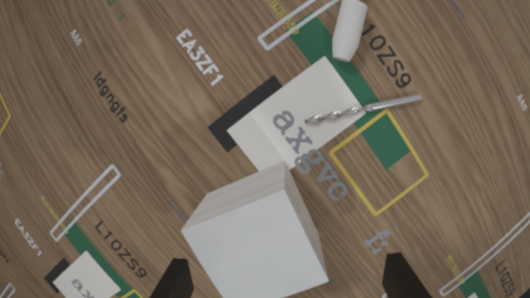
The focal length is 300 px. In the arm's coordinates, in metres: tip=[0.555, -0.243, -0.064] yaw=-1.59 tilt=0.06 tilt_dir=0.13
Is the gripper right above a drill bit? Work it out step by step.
Drill bit: at (366, 108)
Spot straight below the gripper: (287, 239)
Offset right in the image: about 0.036 m
Offset up in the image: about 0.061 m
Image right, in the arm's axes = (cos(yaw), sin(yaw)) = (cos(-1.59), sin(-1.59)) = (-0.019, -1.000)
Image up, in the arm's axes = (-sin(yaw), cos(yaw)) = (1.000, -0.019)
Move = offset right * image right + offset up * image up = 0.036 * (-0.019, -1.000) + 0.061 * (1.000, -0.019) = (0.060, -0.037) m
Goal = tip + move = (0.555, -0.243) + (0.060, -0.037) = (0.615, -0.280) m
Distance to move = sqrt(0.060^2 + (-0.037)^2) = 0.070 m
Lined up (within 0.02 m)? 0.070 >= 0.02, so no
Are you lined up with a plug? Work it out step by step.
Plug: at (350, 21)
Spot straight below the gripper: (287, 239)
Offset right in the image: about 0.027 m
Offset up in the image: about 0.097 m
Image right, in the arm's axes = (cos(yaw), sin(yaw)) = (cos(-1.59), sin(-1.59)) = (-0.019, -1.000)
Image up, in the arm's axes = (-sin(yaw), cos(yaw)) = (1.000, -0.019)
Move = offset right * image right + offset up * image up = 0.027 * (-0.019, -1.000) + 0.097 * (1.000, -0.019) = (0.096, -0.029) m
Goal = tip + move = (0.555, -0.243) + (0.096, -0.029) = (0.651, -0.272) m
Distance to move = sqrt(0.096^2 + (-0.029)^2) = 0.100 m
Lined up (within 0.02 m)? 0.100 >= 0.02, so no
